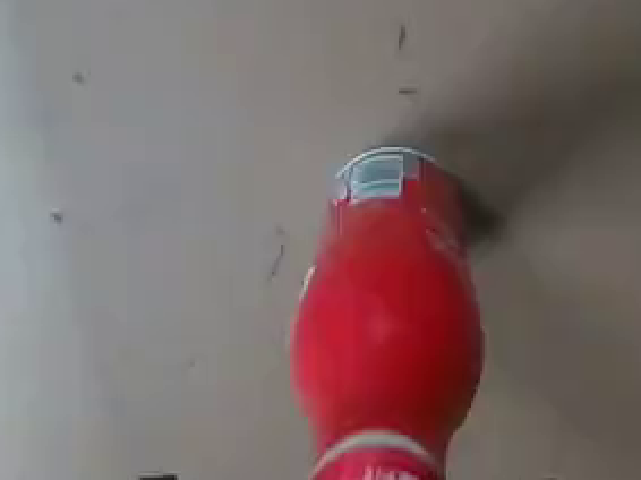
Q: distance between the spot at (109,60) and the cola @ (388,338)?
Roughly 17.5 cm
quick check: the cola @ (388,338) or the spot at (374,198) closer to cam?
The cola @ (388,338)
What's the depth of the spot at (336,460) in this frame?
Roughly 17.2 cm
